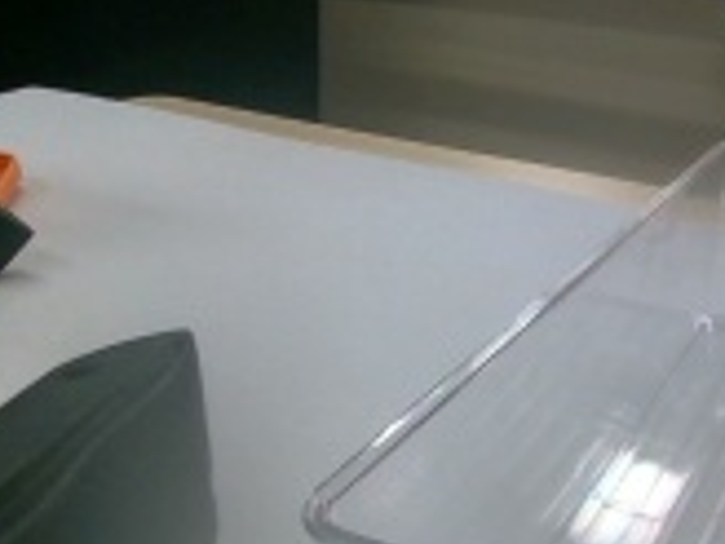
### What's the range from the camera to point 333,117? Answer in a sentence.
The photo places point 333,117 at a depth of 1.95 metres.

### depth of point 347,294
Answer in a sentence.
The estimated depth of point 347,294 from the camera is 0.40 metres.

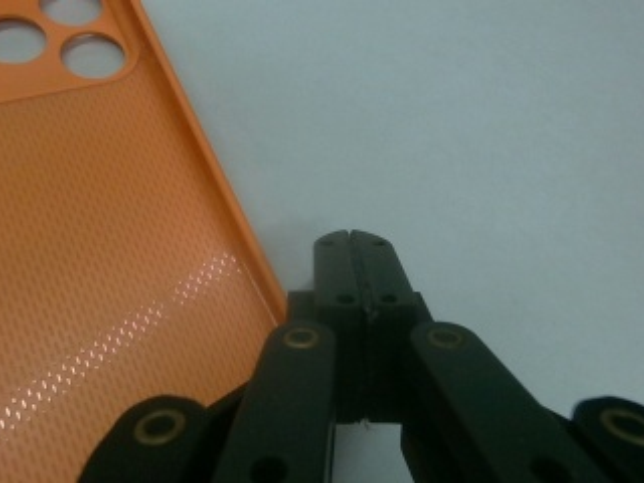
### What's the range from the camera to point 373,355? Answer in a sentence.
The photo places point 373,355 at a depth of 0.07 metres.

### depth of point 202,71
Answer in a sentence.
The estimated depth of point 202,71 from the camera is 0.13 metres.

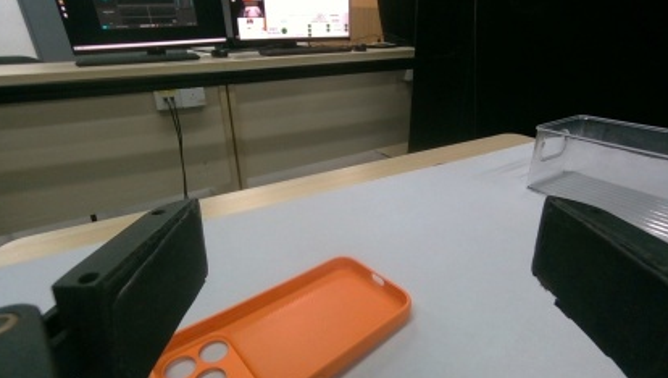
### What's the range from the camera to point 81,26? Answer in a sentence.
The photo places point 81,26 at a depth of 1.37 metres.

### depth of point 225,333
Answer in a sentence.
The estimated depth of point 225,333 from the camera is 0.22 metres.

